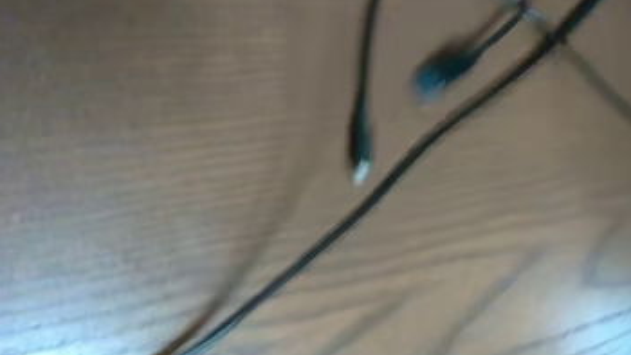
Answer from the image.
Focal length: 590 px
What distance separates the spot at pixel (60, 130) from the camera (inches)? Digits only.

9.1

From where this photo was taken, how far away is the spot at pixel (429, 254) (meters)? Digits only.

0.313

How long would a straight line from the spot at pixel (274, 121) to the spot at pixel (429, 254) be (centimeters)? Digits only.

11.2

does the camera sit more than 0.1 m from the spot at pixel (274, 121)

yes

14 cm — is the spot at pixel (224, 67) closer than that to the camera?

no

